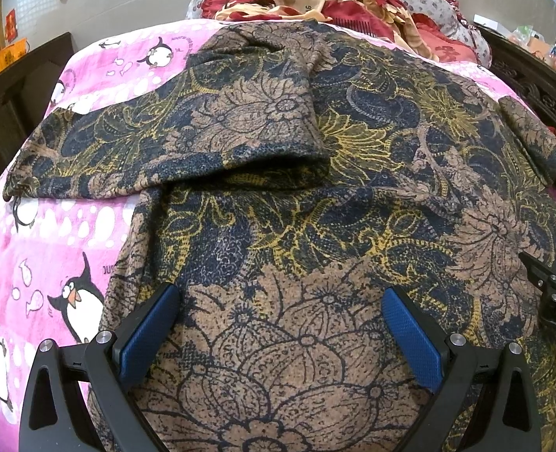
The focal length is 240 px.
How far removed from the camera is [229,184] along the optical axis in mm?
129

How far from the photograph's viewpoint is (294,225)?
12.0cm

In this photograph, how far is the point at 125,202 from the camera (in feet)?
0.42

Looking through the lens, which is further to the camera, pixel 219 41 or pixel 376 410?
pixel 219 41

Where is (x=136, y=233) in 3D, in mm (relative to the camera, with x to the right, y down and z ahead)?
(-72, 4, 107)

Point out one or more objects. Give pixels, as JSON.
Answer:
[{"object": "pink penguin blanket", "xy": [49, 249]}]

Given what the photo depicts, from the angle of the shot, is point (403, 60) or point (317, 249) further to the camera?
point (403, 60)

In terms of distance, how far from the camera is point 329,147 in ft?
0.51

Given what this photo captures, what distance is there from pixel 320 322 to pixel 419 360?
45 mm

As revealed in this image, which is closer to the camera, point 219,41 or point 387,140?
point 387,140

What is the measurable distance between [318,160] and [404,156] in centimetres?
7.3

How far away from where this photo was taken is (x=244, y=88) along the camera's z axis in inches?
6.31

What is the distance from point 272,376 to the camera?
81 millimetres

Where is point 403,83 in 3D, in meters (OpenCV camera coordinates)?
(0.128, -0.144, 0.190)

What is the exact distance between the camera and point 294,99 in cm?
13.5

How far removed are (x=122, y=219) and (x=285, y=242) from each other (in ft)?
0.32

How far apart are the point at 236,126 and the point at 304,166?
0.05 meters

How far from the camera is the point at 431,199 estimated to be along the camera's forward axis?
12.0cm
